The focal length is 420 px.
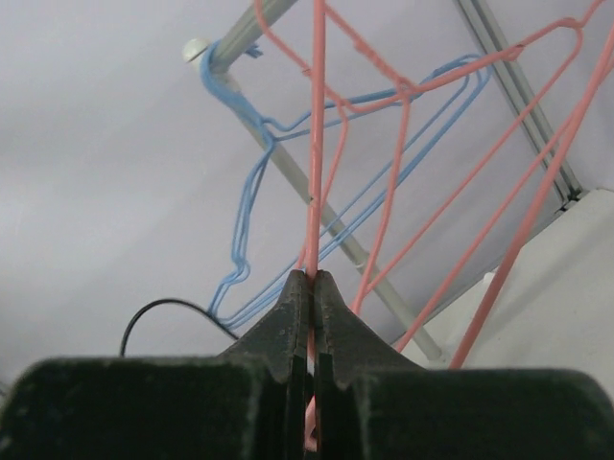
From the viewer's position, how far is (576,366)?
51.2cm

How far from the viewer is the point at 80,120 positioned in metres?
0.619

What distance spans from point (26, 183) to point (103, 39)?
24.7 cm

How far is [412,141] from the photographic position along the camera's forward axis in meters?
0.709

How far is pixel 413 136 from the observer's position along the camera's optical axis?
2.321 feet

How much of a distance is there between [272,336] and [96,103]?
645mm

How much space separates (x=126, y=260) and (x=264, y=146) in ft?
1.259

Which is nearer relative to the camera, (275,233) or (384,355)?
(384,355)

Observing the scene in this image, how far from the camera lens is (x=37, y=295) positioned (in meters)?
0.694

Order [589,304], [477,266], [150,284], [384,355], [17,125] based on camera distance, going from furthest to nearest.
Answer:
[477,266]
[150,284]
[17,125]
[589,304]
[384,355]

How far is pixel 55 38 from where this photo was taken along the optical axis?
22.82 inches

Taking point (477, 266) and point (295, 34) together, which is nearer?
point (295, 34)

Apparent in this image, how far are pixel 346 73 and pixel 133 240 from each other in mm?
441

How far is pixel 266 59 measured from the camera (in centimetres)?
63.3

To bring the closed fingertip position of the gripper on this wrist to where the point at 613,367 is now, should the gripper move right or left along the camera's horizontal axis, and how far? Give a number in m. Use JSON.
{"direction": "right", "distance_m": 0.365}

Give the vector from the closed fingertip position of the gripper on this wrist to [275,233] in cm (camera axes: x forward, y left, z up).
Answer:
(57.7, 5.6, 1.1)

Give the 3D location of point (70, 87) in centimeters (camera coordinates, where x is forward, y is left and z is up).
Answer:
(60.3, 34.2, 20.6)

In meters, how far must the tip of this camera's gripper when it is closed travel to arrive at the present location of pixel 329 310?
0.048

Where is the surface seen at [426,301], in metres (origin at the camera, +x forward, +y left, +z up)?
(0.819, -0.239, -0.143)

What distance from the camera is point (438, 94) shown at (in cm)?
69.2

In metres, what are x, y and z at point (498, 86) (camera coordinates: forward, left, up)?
(0.704, -0.331, 0.248)

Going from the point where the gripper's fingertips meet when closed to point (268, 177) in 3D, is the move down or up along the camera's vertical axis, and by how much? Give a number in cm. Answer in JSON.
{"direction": "up", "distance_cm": 10.4}

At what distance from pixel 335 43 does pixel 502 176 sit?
0.391 meters

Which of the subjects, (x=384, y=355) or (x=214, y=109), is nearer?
(x=384, y=355)

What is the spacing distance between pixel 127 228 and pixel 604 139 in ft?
2.513

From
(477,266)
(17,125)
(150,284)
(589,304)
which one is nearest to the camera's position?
(589,304)

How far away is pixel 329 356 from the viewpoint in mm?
76
